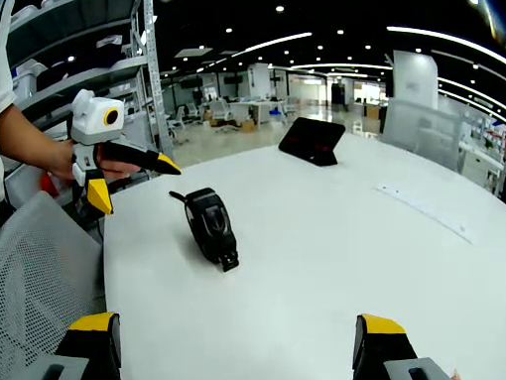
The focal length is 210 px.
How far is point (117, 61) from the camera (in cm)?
63.5
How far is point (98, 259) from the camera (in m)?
0.304
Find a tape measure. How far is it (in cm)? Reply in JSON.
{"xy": [212, 221], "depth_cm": 25.6}
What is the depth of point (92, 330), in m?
0.076
